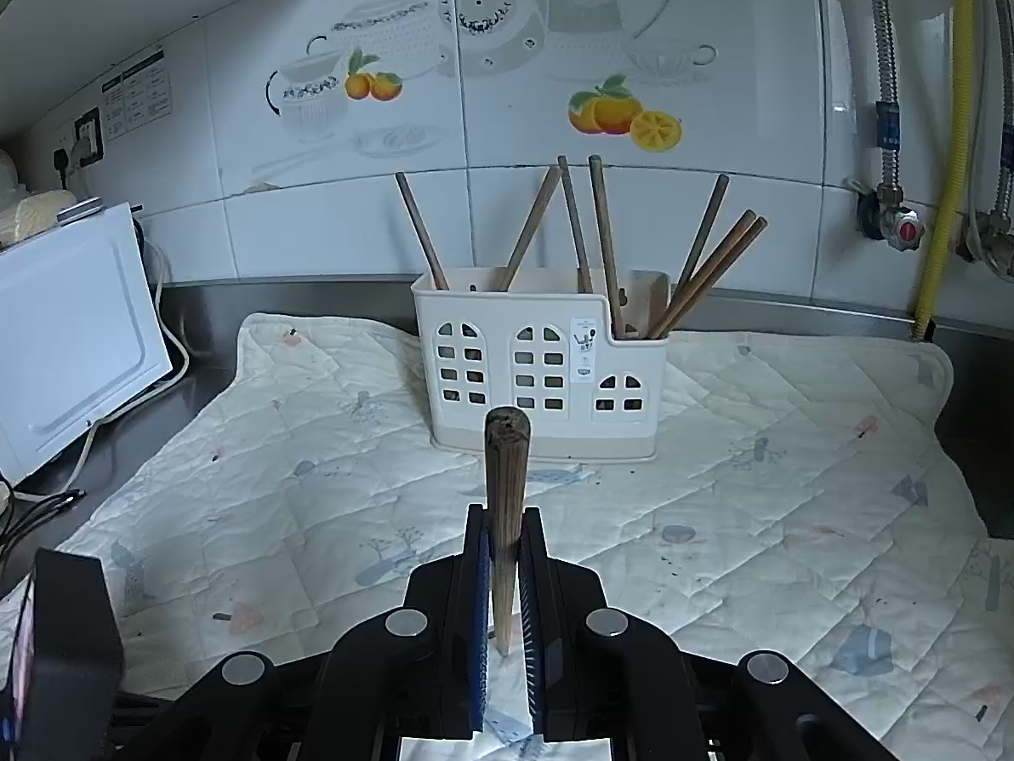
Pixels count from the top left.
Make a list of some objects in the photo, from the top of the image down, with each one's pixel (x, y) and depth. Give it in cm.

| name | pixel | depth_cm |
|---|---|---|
| water valve | [883, 214] | 32.5 |
| white plastic utensil basket | [544, 347] | 38.0 |

